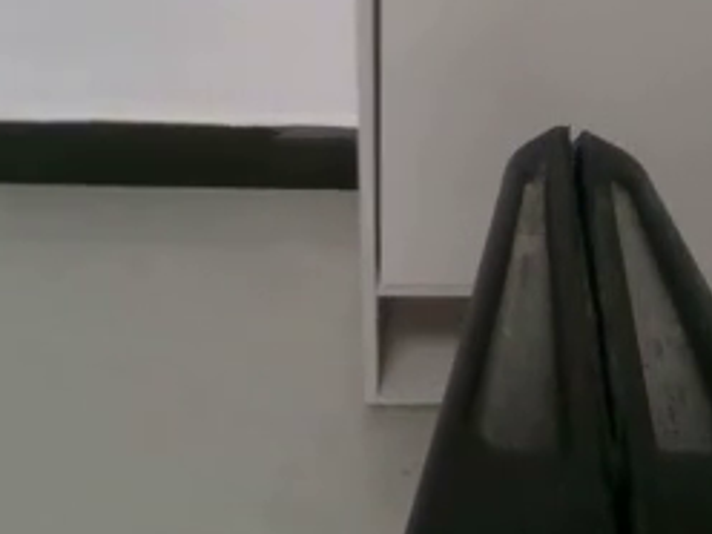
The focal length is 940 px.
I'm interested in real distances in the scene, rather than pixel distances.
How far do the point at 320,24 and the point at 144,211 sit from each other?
270mm

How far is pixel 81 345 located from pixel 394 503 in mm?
324

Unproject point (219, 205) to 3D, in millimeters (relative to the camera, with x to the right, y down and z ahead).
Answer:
(-137, -65, 994)

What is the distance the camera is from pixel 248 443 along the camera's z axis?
832mm

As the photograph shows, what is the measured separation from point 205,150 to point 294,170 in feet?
0.302

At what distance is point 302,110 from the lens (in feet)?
3.115

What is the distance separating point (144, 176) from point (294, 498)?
38.9 cm

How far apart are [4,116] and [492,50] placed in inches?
23.01

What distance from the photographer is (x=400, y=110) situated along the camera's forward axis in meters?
0.602

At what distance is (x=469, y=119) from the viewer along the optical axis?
609mm

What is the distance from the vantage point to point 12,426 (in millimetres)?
848

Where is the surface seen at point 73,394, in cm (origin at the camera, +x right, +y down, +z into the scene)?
(-24.3, 11.0, 86.6)

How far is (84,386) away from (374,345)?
273mm

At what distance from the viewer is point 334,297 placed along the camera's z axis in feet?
3.026

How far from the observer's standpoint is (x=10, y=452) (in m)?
0.832

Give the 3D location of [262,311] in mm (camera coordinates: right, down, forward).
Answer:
(-85, 41, 915)

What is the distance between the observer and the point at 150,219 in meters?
0.985

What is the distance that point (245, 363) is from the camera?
0.882 m
